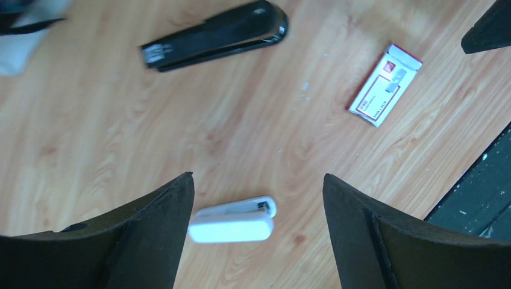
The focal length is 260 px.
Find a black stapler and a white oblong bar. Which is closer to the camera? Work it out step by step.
Black stapler: at (217, 33), depth ≈ 22.4 cm
White oblong bar: at (232, 220), depth ≈ 29.3 cm
Depths: 22.4 < 29.3
Closer: black stapler
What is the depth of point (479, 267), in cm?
4.7
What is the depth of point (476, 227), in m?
0.314
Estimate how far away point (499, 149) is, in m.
0.286
